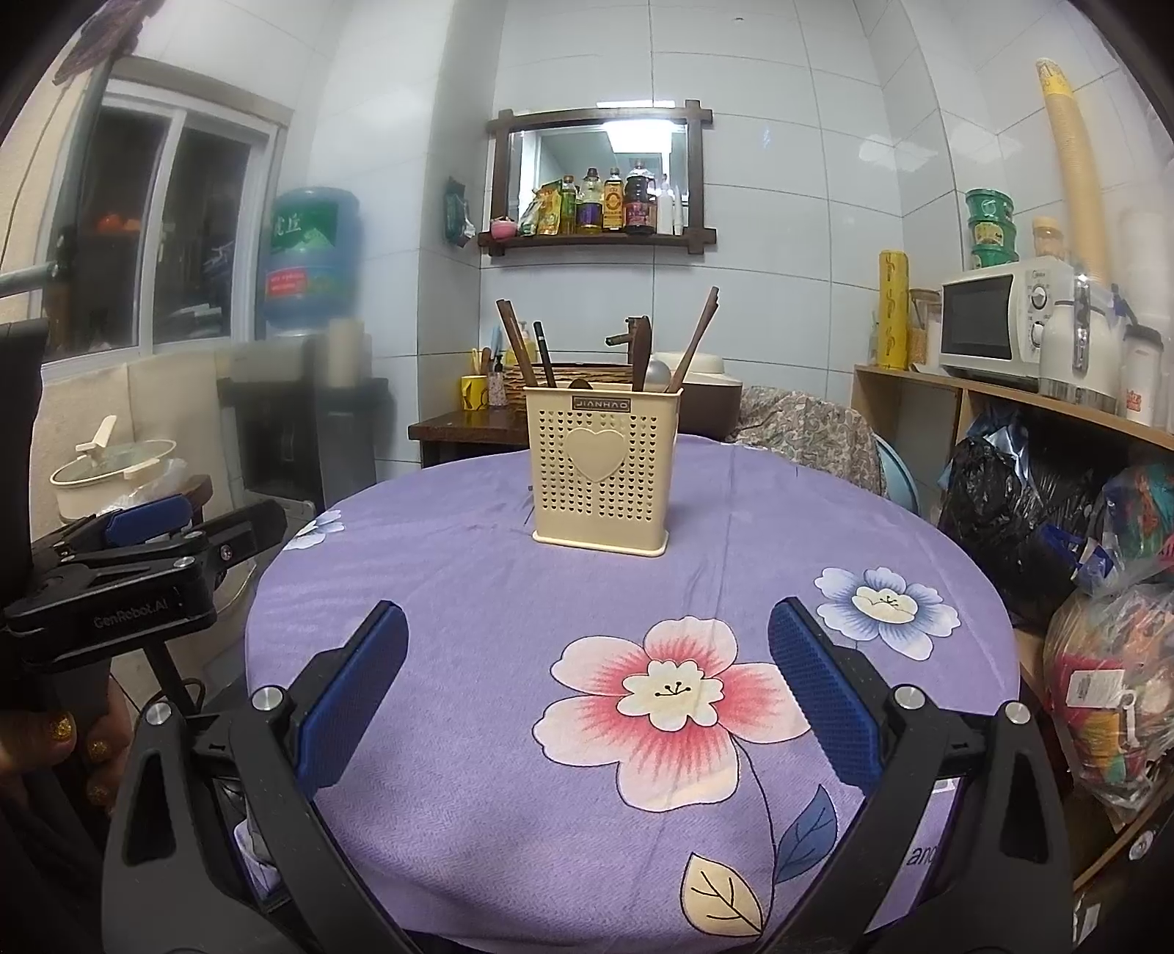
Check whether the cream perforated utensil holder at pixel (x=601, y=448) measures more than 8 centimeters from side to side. Yes.
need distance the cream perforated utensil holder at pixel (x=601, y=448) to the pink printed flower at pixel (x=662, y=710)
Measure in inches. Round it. 9
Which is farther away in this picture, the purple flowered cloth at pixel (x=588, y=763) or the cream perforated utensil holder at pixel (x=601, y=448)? cream perforated utensil holder
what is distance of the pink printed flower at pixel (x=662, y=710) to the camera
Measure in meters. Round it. 0.23
